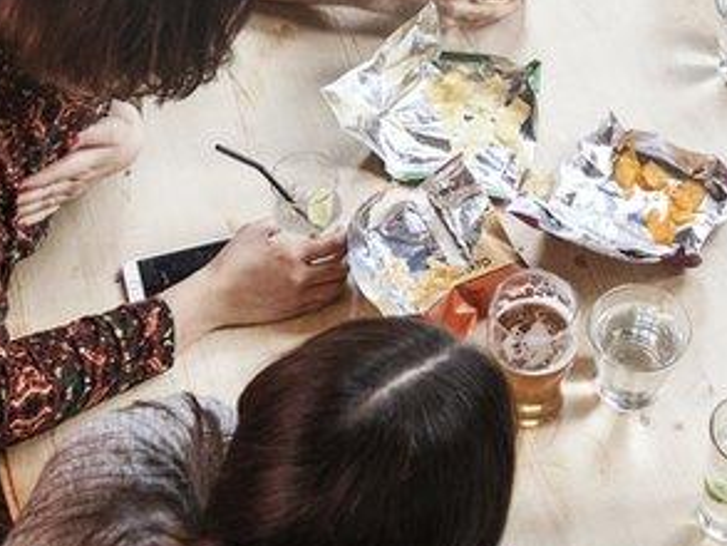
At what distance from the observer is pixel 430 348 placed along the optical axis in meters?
1.17

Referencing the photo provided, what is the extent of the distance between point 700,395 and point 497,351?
0.82ft

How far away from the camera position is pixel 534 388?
1476 mm

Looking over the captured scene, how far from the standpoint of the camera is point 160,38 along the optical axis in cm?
151

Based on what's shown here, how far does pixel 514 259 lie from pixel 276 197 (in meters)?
0.33

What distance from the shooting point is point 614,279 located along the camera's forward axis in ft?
5.36

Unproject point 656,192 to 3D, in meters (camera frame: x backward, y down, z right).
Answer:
(-1.68, -0.10, 0.39)

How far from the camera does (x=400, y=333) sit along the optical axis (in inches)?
46.7

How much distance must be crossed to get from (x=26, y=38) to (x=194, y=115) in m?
0.39

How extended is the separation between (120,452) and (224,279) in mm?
311

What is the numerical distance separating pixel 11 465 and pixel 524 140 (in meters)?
0.74

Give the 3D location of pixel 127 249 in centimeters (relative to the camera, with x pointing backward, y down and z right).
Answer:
(-174, -3, -28)

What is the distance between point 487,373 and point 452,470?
0.30ft

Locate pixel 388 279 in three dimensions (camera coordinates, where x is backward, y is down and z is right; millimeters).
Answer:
(-1625, 7, 35)

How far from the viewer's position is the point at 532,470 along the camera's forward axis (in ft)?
4.87

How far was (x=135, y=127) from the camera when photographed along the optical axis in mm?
1818

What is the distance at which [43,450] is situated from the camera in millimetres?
1590

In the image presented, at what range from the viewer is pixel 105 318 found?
159 centimetres
